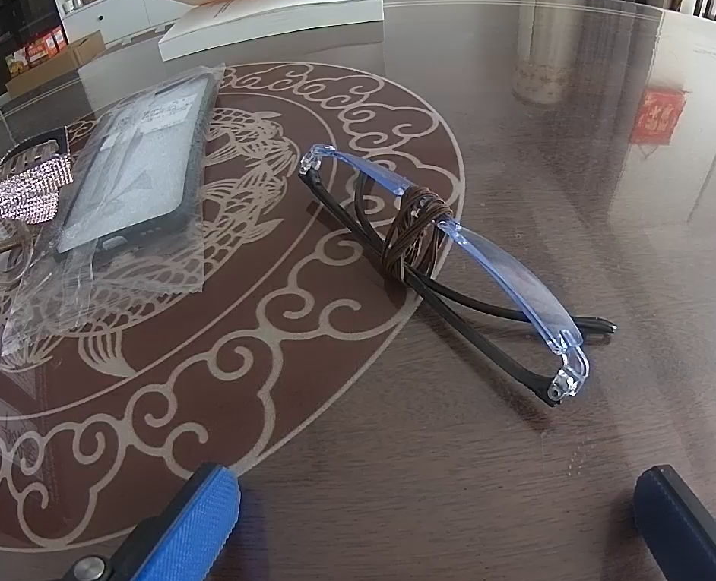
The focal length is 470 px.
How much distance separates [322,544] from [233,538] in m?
0.025

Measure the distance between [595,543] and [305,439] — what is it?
3.24 inches

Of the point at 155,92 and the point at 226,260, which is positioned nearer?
the point at 226,260

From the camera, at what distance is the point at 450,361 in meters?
0.135

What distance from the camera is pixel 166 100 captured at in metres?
0.269

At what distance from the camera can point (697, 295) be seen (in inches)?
5.46

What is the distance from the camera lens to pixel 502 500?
10.5 cm

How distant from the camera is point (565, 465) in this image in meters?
0.108

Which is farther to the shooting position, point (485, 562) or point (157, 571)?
point (485, 562)

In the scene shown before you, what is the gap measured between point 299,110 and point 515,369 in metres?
0.198

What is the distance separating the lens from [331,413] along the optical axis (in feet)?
0.423

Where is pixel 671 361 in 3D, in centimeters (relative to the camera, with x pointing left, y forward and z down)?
(-9.9, 12.3, 2.1)

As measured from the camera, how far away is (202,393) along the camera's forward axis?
5.46 inches

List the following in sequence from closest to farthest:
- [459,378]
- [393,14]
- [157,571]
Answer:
1. [157,571]
2. [459,378]
3. [393,14]

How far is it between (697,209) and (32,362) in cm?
29.5

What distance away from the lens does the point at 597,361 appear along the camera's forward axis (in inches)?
5.02

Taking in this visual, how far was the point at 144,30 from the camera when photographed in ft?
7.908

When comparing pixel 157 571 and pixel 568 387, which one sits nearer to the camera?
pixel 157 571

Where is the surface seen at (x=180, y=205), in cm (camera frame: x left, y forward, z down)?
(7.7, 18.9, -3.7)

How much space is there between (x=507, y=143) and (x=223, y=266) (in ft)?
0.462

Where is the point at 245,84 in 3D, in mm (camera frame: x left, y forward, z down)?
(82, 296, -142)

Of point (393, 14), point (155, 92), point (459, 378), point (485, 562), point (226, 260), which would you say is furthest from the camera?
point (393, 14)

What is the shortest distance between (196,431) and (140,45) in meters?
0.511
